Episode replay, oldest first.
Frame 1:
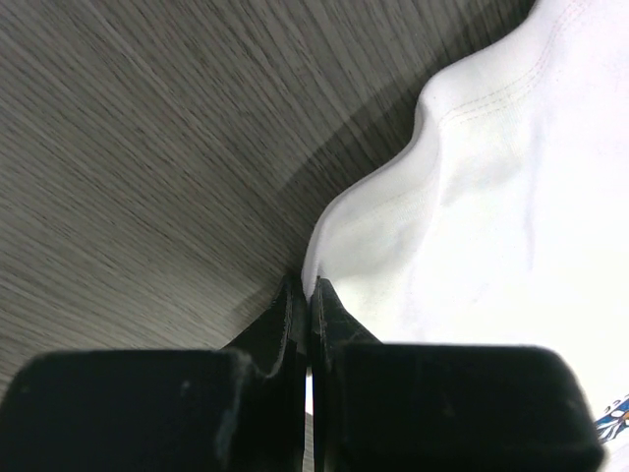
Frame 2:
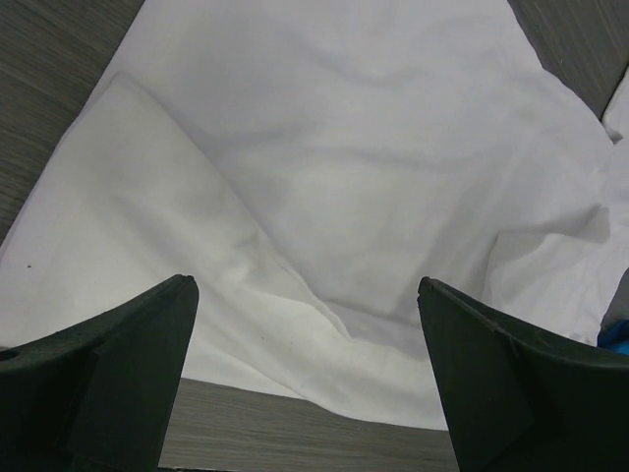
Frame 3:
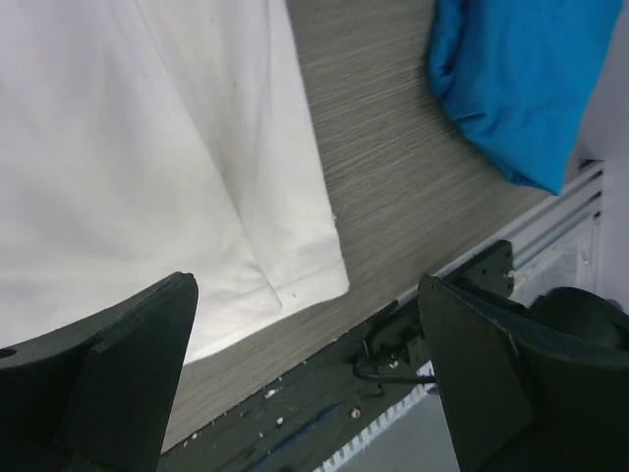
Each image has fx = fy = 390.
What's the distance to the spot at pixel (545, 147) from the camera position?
0.335 m.

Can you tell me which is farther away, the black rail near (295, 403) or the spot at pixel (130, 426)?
The black rail near (295, 403).

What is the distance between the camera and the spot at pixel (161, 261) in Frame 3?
0.220 m.

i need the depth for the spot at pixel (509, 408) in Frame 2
0.082 m.

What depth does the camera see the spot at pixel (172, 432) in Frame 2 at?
0.271 m.

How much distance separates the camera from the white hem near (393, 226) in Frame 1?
0.147 m.

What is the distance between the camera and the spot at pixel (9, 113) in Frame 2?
0.171 m.

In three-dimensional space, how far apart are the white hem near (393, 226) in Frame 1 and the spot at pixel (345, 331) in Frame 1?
0.067 m.

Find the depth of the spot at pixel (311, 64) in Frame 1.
0.111 m.

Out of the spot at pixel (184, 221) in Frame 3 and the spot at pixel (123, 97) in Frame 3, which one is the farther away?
The spot at pixel (184, 221) in Frame 3.

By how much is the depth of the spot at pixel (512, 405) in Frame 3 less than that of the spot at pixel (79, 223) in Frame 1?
0.032 m.

